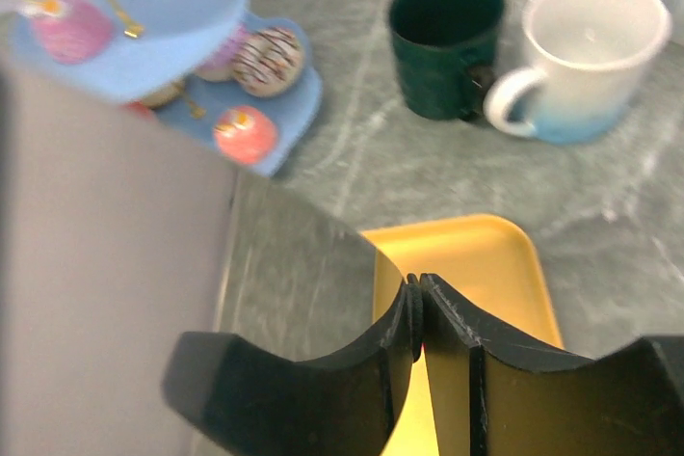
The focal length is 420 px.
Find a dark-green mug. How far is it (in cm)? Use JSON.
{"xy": [443, 29], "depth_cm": 35.9}
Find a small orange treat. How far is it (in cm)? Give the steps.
Location: (245, 132)
Endpoints: (223, 113), (265, 155)
Apparent size = √((265 - 223)² + (155 - 113)²) = 59 px
Real size ≈ 5.2 cm
Distance from the camera = focal length · real size / apparent size = 420 · 5.2 / 59 = 37.0 cm
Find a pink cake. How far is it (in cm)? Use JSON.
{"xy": [72, 28], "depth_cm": 31.4}
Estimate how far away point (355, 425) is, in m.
0.071
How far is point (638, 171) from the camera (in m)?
0.318
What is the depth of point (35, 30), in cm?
31.6
